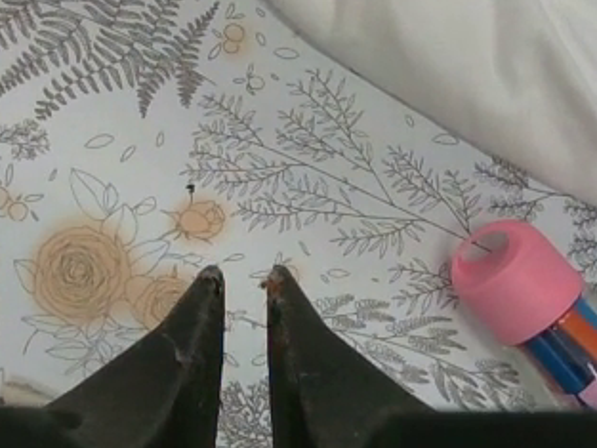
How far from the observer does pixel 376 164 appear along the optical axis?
33.2cm

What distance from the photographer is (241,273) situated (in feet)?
1.06

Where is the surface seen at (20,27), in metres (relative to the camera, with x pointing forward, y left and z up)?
(0.318, 0.122, 0.086)

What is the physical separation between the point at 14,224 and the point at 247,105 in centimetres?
11.3

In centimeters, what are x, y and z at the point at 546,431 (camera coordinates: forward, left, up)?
(3.6, -1.1, -1.0)

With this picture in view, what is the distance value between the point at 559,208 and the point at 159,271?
0.18 m

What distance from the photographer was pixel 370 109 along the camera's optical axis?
33.2 cm

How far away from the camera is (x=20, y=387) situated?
0.31 m

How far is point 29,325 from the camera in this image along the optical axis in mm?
315

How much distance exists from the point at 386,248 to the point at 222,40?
0.12 meters

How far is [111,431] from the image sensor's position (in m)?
0.07

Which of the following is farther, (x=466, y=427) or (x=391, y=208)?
(x=391, y=208)

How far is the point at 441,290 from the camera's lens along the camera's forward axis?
333 millimetres

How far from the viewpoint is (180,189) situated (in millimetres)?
323

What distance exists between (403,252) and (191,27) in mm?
136

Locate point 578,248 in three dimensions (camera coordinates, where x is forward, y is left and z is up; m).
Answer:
(0.339, -0.123, -0.011)

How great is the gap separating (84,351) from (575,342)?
19.8 centimetres

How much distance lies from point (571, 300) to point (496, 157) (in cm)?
7.4

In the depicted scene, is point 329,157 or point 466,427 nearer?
point 466,427

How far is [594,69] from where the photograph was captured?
0.31 metres
